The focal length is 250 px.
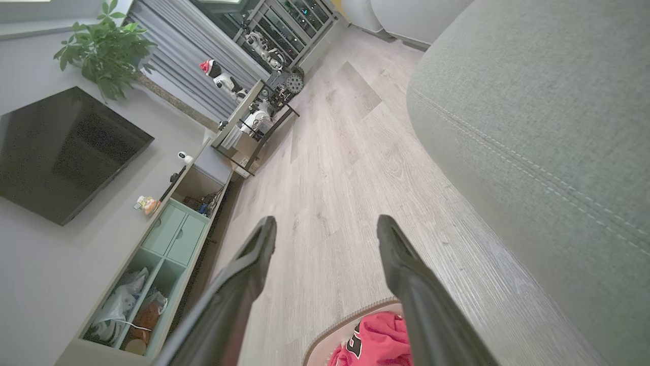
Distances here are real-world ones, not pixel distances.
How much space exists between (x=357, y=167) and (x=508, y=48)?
0.832m

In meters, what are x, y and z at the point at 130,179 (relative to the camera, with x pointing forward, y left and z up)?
(2.103, 1.627, 0.032)

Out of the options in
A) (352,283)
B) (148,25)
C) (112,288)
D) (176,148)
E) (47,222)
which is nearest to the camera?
(352,283)

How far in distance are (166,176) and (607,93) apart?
9.051 ft

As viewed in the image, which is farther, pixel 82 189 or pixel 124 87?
pixel 124 87

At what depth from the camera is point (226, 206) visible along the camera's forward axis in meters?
2.531

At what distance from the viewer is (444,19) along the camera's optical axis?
69.5cm

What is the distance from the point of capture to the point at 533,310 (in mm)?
414

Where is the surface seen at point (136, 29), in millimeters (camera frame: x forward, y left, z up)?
(3024, 2310, 1888)

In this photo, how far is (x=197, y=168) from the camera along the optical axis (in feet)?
7.167

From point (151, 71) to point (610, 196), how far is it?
4.289 metres

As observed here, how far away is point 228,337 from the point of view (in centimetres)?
6.9

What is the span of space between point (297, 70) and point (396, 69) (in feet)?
7.656

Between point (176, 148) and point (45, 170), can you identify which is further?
point (176, 148)

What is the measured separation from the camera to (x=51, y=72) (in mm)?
2327

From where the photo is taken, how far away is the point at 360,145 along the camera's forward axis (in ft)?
3.901

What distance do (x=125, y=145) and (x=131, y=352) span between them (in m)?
1.737

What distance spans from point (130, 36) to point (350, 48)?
2.611 meters

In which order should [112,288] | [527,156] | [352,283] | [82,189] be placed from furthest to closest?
1. [82,189]
2. [112,288]
3. [352,283]
4. [527,156]

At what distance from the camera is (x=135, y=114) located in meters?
2.632

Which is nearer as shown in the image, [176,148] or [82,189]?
[82,189]

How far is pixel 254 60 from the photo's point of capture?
360.7cm

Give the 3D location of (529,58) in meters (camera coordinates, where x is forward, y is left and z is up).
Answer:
(0.245, -0.203, 0.124)
